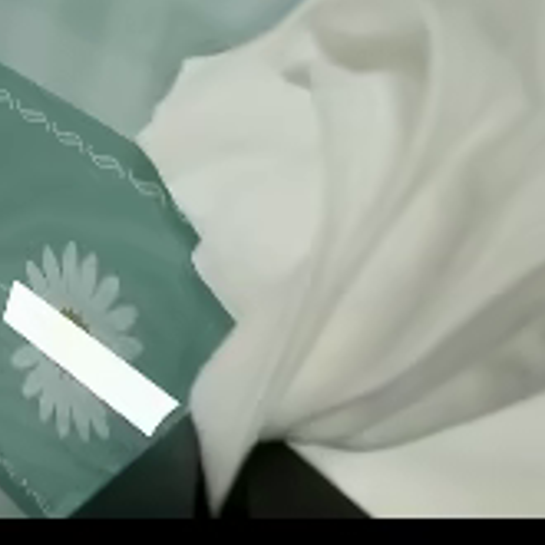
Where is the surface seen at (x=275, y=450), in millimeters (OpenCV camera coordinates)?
(1, 39, 164)

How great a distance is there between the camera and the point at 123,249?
0.45 m

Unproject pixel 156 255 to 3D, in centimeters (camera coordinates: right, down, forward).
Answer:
(-6.7, -1.0, 43.5)

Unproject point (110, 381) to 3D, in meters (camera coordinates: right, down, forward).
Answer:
(-0.098, 0.067, 0.454)

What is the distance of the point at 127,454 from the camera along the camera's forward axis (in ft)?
1.48

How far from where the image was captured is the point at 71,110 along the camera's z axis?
460 millimetres

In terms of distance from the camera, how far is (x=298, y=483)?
14.5 centimetres

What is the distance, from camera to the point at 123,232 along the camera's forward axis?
447 millimetres

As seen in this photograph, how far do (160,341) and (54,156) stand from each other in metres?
0.14

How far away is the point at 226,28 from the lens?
15.97 inches

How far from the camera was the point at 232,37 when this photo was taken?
40.4 centimetres

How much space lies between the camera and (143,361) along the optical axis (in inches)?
17.46

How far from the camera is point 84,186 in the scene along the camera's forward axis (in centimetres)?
46.1
